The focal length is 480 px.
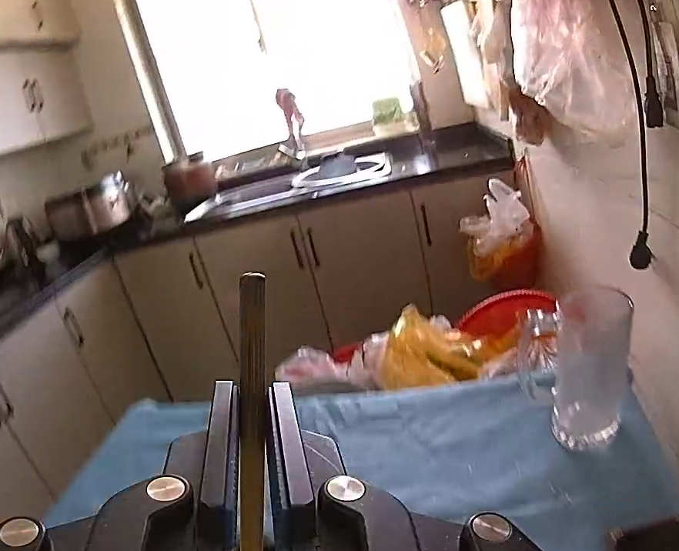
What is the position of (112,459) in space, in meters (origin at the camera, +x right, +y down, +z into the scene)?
(-0.303, 0.258, 0.562)

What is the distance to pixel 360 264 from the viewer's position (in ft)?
5.048

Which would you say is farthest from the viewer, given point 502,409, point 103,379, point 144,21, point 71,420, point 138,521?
point 144,21

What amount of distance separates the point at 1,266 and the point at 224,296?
3.323 ft

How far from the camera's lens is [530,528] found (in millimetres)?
365

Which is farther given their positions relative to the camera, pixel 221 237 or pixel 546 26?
pixel 221 237

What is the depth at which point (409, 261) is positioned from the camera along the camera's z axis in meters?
1.519

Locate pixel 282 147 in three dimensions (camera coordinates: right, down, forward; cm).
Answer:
(-23.8, -56.4, 202.2)

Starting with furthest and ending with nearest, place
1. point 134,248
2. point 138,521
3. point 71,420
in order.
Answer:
point 134,248 → point 71,420 → point 138,521

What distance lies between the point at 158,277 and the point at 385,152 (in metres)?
0.996

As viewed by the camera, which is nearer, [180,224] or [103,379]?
[103,379]

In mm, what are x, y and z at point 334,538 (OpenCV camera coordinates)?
(1, 46, 75)

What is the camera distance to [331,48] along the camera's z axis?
1.868 meters

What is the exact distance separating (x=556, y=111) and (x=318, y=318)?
3.887 feet

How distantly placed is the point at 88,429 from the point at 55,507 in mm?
997

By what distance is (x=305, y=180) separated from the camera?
67.44 inches

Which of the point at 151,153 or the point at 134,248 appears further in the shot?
the point at 151,153

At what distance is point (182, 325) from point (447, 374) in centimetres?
116.3

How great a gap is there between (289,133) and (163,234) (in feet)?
2.199

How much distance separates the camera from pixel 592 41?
1.684 feet

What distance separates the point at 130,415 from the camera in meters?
0.659

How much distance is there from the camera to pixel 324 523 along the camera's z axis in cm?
7.8

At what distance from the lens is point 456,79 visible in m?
1.711
